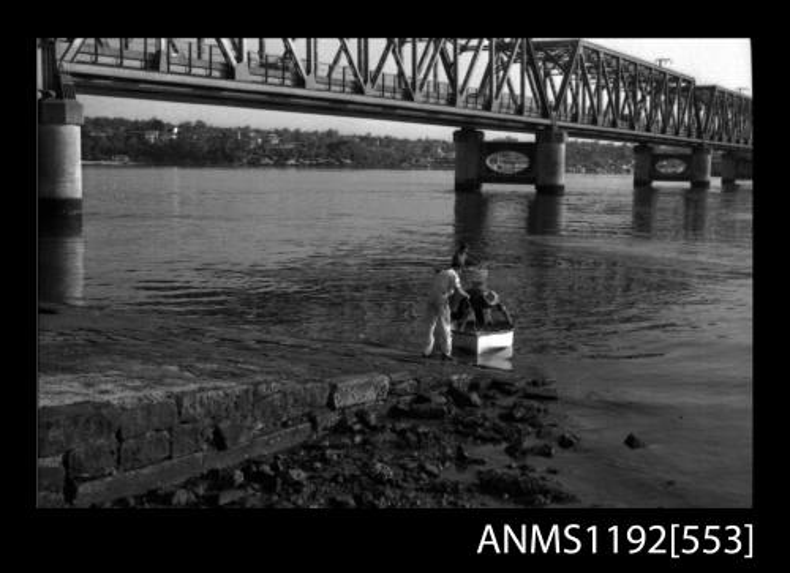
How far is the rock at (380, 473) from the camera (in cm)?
1043.0
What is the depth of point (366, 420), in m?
12.512
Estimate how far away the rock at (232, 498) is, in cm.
977.3
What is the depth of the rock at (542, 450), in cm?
1155.5
